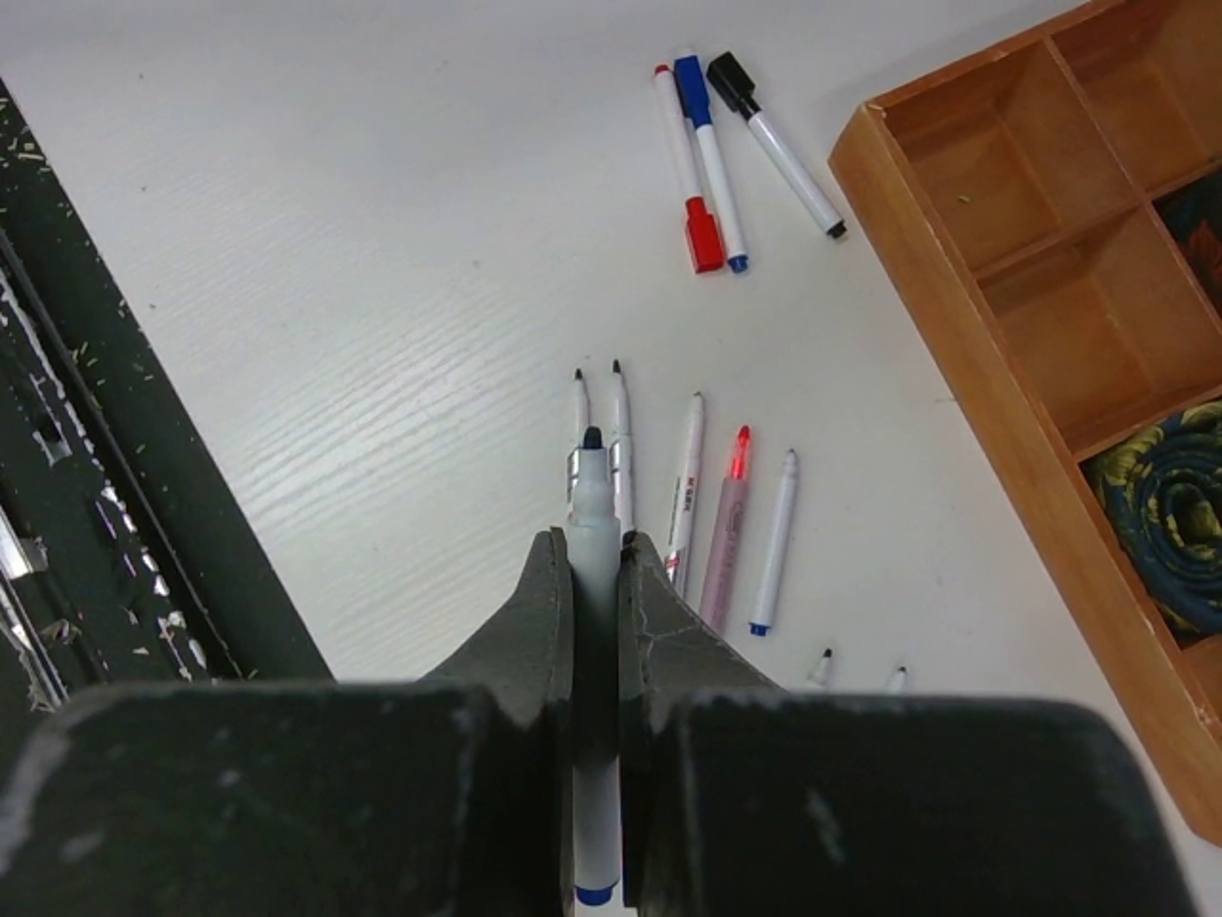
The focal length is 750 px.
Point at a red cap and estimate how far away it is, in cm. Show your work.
Position in the image: (705, 235)
Opposite edges: (695, 195), (710, 272)
Apparent size = sqrt((710 - 695)**2 + (272 - 195)**2) = 78 px
Actual size ~ 3.7 cm
Depth = focal length * actual size / apparent size = 750 * 3.7 / 78 = 35.6 cm
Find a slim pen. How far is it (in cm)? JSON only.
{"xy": [594, 490], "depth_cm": 11.5}
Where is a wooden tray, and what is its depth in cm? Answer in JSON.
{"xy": [953, 318], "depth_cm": 31.7}
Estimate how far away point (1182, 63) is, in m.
0.352
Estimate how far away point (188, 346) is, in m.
0.347
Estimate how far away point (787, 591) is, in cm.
33.2
